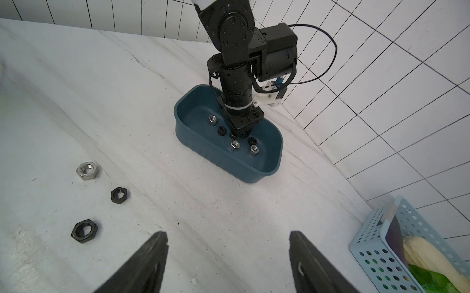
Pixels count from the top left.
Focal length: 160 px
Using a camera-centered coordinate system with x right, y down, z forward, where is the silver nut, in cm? [-22.7, 3.8, 26.6]
